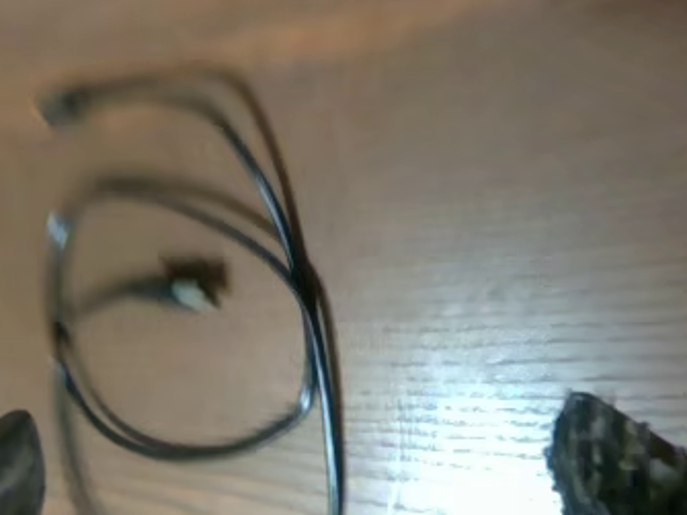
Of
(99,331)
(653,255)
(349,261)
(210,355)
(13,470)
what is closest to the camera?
(13,470)

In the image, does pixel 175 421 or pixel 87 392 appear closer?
pixel 175 421

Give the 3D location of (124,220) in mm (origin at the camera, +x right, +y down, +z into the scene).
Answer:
(-95, -16, 279)

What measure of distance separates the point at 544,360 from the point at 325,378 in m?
0.079

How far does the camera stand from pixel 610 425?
0.086m

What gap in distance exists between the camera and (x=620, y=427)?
0.085 meters

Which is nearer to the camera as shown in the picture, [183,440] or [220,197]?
[220,197]

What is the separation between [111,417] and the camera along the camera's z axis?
0.305m

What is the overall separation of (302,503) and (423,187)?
13.5 cm

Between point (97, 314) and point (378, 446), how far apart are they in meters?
0.141

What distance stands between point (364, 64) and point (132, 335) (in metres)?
0.157

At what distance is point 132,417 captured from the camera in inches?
11.79

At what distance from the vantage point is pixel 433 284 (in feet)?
0.735

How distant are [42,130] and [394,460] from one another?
8.23 inches

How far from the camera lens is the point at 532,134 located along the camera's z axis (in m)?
0.202

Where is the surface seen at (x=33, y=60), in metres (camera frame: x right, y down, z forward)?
(-0.140, -0.089, 0.285)

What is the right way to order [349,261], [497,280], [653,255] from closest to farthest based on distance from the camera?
[653,255] < [497,280] < [349,261]

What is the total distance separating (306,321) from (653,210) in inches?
4.73

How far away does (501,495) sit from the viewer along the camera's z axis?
8.97 inches

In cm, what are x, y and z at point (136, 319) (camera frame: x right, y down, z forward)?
(-9.1, 2.7, 28.7)

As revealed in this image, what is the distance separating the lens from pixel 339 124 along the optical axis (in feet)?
0.747

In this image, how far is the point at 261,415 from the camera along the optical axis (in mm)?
266
